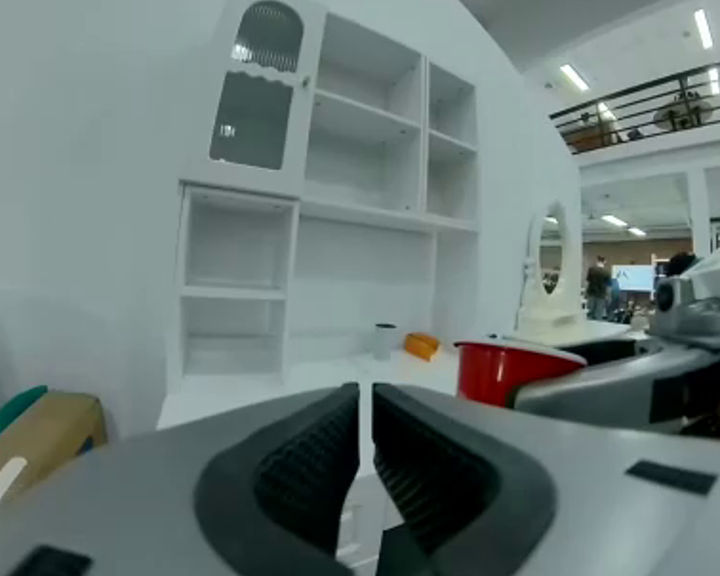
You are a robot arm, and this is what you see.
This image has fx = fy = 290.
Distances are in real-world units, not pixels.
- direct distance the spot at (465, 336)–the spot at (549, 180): 1.418 m
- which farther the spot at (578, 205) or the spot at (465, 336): the spot at (578, 205)
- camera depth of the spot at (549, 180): 1.698 m
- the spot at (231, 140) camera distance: 0.591 m
